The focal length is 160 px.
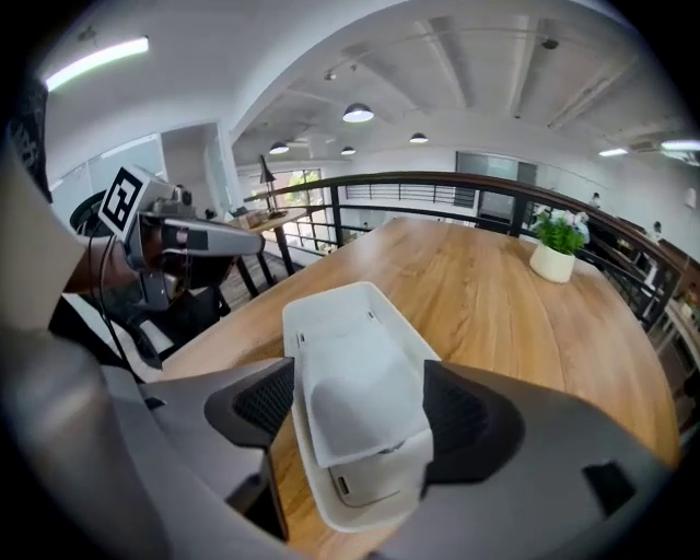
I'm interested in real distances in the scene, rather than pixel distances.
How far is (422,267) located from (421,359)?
0.268m

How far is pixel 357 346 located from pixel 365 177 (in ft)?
3.865

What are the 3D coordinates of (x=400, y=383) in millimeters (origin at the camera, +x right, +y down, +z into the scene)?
(53, 111, 160)

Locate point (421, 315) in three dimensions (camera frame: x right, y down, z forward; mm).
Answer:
(111, 55, 250)

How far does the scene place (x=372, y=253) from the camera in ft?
1.501

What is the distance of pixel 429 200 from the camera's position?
17.922 feet

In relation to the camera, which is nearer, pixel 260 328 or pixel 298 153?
pixel 260 328

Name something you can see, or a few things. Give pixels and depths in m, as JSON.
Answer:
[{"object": "white tissue holder", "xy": [334, 312], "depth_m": 0.238}]

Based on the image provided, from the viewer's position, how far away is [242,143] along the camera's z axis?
3.745 metres

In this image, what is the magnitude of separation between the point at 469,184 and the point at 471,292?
2.423 feet

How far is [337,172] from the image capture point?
641.2 centimetres

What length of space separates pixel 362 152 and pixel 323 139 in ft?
5.236

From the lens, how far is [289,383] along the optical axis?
0.281ft

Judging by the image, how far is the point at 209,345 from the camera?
0.723ft

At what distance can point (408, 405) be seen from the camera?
138mm

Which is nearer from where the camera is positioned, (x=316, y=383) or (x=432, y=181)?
(x=316, y=383)

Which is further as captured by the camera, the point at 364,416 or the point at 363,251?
the point at 363,251

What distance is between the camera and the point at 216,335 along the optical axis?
0.239 m
